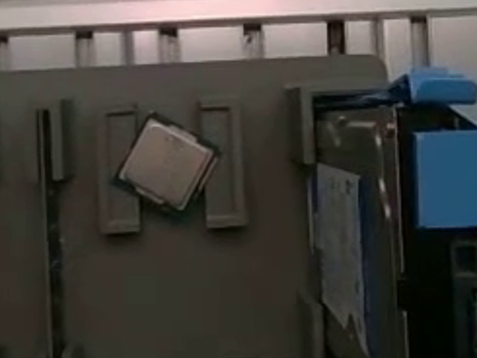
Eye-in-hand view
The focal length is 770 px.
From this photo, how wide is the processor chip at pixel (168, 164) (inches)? 1.4
